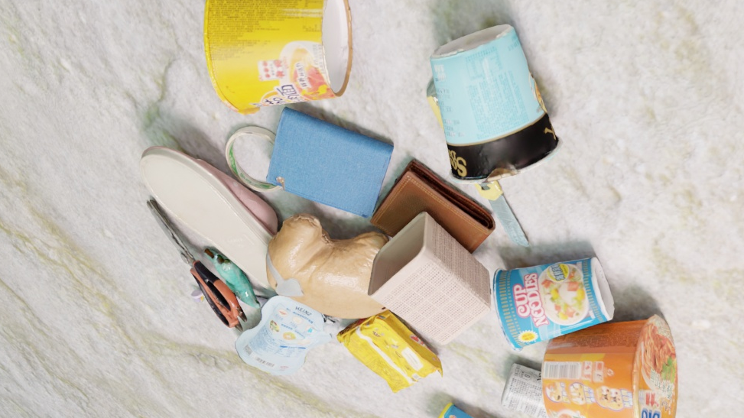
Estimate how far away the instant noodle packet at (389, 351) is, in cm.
96.5
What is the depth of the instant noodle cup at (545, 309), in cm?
77.9
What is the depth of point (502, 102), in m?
0.60
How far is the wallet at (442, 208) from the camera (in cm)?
81.0
